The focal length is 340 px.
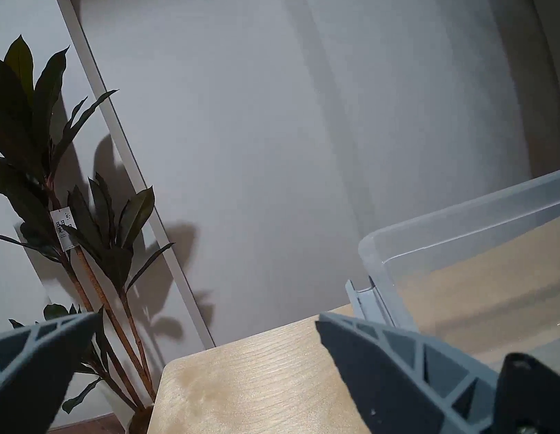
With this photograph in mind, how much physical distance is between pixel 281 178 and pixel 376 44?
0.606 m

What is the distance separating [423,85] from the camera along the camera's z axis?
127.8 cm

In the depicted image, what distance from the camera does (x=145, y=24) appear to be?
1.197 meters

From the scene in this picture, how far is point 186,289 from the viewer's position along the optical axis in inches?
53.48

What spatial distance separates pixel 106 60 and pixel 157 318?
1.047 m

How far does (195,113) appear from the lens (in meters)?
1.301

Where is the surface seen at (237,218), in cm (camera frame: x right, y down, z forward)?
(-16.7, 0.3, 141.7)

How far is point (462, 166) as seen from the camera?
1.375m

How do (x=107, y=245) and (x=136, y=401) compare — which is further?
(x=136, y=401)

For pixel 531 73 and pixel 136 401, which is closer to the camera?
pixel 136 401

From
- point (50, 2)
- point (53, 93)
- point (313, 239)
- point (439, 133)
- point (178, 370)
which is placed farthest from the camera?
point (313, 239)

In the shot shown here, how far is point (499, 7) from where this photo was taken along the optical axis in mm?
1483

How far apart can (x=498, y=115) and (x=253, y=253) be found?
4.290 ft

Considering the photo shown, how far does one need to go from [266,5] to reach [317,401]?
1.382 m

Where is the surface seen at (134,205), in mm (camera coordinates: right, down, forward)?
(-466, -40, 1037)

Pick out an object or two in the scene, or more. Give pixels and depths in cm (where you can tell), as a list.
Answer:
- wall (256, 99): 133.8 cm
- clear tub (495, 228)
- pale wooden tabletop (256, 433): 33.8 cm
- grey latch (364, 303)
- dark-leaved plant (47, 152): 87.3 cm

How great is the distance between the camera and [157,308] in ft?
4.033

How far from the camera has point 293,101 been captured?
1.368 m
